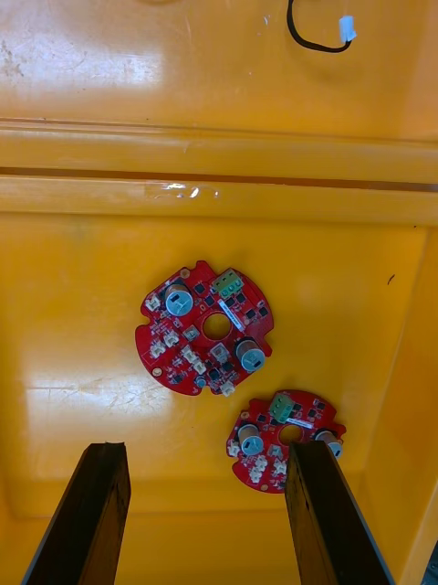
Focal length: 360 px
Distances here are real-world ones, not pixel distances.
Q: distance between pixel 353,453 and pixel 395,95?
0.267m
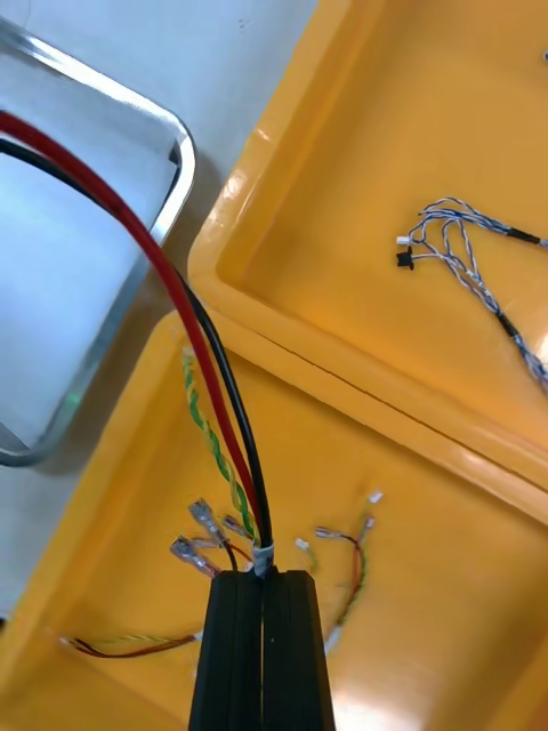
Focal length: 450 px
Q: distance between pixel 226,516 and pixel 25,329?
0.195m
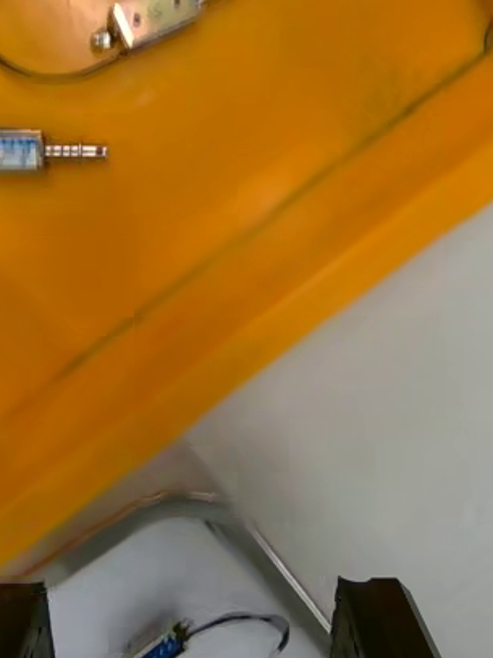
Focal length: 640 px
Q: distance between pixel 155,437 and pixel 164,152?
0.108m
